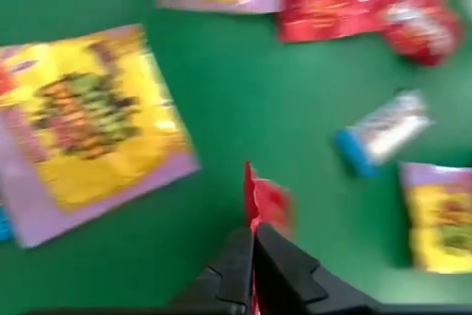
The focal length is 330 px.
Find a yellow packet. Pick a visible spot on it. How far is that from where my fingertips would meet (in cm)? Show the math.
Where the fingertips would meet: at (256, 238), depth: about 10.9 cm
Yellow packet: at (443, 189), depth: about 22.6 cm
Forward = object depth - fingertip depth = 22.6 - 10.9 = 11.7 cm
Right of the fingertips: about 14.1 cm
Down from the fingertips: about -1.4 cm
Straight-line distance = sqrt(forward^2 + right^2 + down^2) = sqrt(11.7^2 + 14.1^2 + (-1.4)^2) = 18.4 cm
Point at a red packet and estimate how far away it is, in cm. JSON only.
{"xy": [315, 20], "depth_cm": 20.8}
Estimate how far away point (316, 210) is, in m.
0.191
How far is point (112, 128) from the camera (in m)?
0.147
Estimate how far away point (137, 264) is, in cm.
14.7
